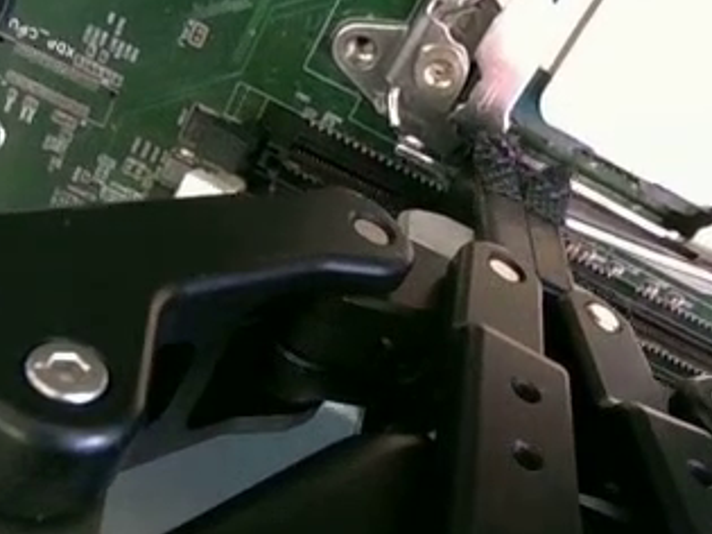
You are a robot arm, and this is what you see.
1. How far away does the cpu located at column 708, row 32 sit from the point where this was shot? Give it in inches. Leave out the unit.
5.3
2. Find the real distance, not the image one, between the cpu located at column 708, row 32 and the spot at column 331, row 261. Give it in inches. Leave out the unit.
2.9
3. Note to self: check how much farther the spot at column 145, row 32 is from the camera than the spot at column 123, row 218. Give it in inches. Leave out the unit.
2.3
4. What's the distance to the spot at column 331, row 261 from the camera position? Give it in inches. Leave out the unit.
4.1
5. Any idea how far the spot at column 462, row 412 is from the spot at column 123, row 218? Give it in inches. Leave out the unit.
1.6
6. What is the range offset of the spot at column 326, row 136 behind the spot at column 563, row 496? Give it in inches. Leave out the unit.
3.1
